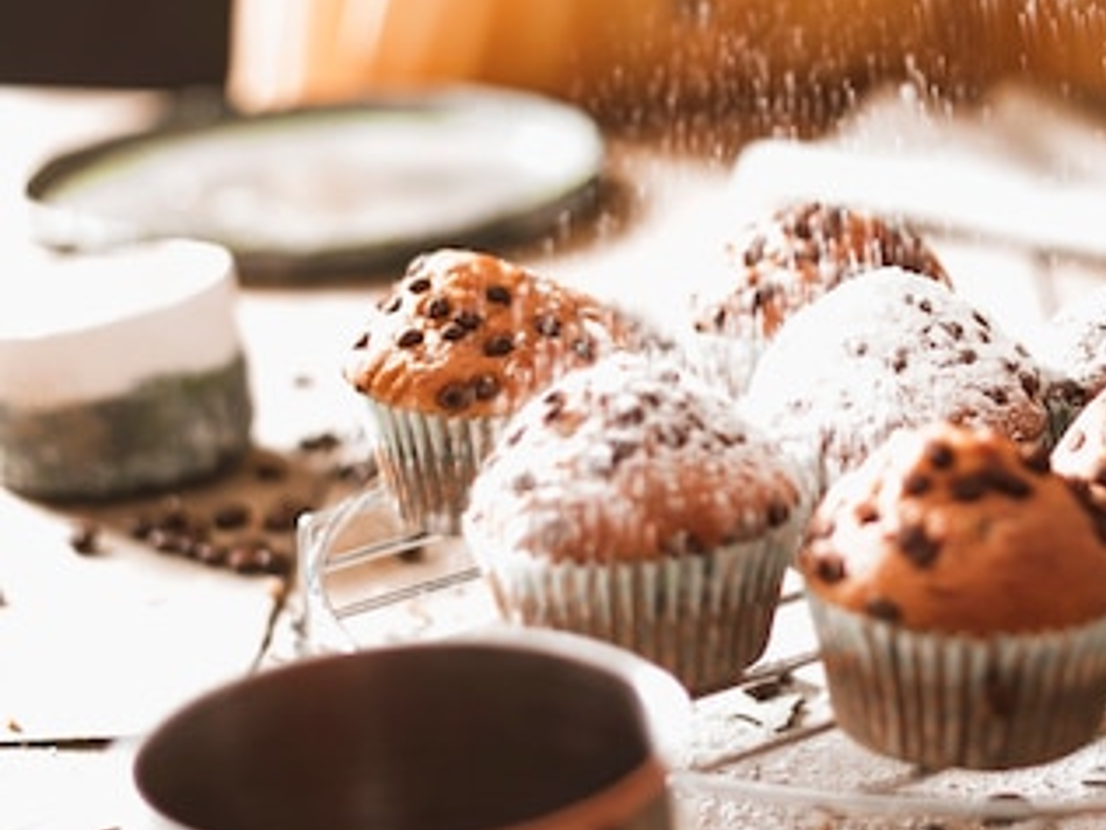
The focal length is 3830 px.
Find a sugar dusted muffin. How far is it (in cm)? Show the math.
Location: (638, 516)
Edge pixels: (505, 432), (775, 604)
Size in the image = √((775 - 505)² + (604 - 432)²) = 320 px
True size ≈ 6.8 cm
Depth = focal length × true size / size in the image = 3830 × 6.8 / 320 = 81.4 cm
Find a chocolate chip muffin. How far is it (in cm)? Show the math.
Location: (967, 600)
Edge pixels: (880, 446), (1062, 754)
Size in the image = √((1062 - 880)² + (754 - 446)²) = 358 px
True size ≈ 7.2 cm
Depth = focal length × true size / size in the image = 3830 × 7.2 / 358 = 77.0 cm
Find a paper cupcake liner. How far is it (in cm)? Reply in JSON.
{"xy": [971, 688], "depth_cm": 77.0}
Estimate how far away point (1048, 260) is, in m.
1.15
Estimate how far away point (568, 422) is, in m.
0.82
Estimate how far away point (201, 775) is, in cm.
67.5
